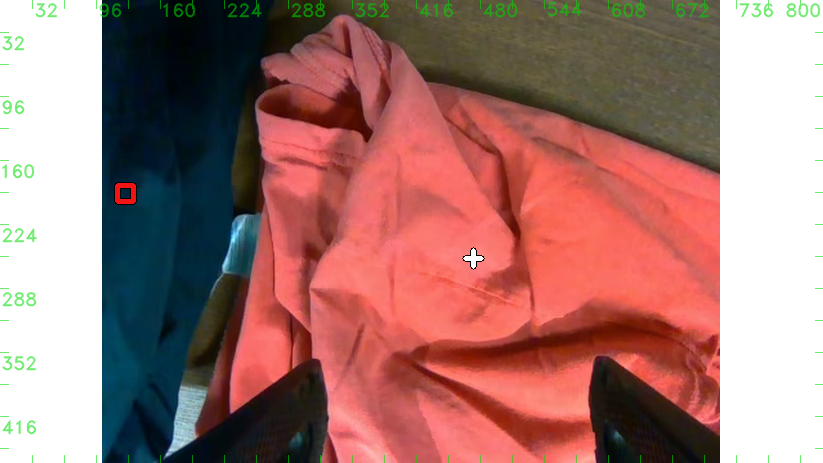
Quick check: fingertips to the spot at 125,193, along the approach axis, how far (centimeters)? That'd be 7.4 centimeters.
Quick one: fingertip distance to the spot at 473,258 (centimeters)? Estimated at 11.7 centimeters.
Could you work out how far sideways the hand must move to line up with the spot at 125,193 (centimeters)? Roughly 12.4 centimeters to the left.
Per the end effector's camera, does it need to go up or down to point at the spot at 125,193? Go up.
